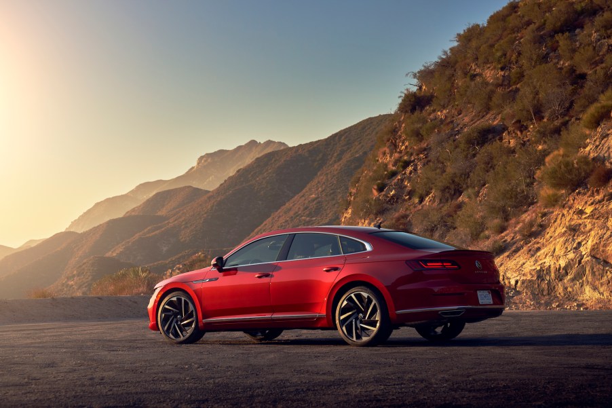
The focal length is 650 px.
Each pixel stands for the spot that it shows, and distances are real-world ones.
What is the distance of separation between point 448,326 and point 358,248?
2.07 metres

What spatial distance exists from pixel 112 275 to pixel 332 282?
1136 inches

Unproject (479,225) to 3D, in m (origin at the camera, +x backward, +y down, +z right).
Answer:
(-25.25, 0.82, 6.73)

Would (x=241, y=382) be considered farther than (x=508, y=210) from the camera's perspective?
No

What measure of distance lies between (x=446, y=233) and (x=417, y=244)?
19.8m

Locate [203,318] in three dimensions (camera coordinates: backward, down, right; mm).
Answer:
(-9586, 1691, -1516)

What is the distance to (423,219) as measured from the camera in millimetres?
29891

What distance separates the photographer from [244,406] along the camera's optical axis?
15.7ft

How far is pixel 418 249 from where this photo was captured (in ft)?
26.8

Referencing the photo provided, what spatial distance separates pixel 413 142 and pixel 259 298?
29610 millimetres

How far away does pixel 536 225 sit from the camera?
2205 cm

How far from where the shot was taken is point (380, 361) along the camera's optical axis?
271 inches

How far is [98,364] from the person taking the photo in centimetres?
736

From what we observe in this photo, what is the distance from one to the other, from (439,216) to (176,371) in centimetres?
2318

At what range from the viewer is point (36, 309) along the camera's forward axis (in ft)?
80.0

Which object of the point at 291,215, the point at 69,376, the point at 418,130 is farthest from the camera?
the point at 291,215

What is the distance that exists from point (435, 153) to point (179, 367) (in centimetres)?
2872

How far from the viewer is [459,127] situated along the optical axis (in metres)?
34.1

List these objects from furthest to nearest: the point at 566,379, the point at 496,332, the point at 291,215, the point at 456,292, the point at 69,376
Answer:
1. the point at 291,215
2. the point at 496,332
3. the point at 456,292
4. the point at 69,376
5. the point at 566,379

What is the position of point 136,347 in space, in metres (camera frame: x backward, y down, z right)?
(-9.34, 2.07, -2.44)

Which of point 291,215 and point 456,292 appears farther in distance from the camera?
point 291,215

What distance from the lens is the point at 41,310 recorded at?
2441 cm

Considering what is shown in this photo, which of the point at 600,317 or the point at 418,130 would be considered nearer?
the point at 600,317
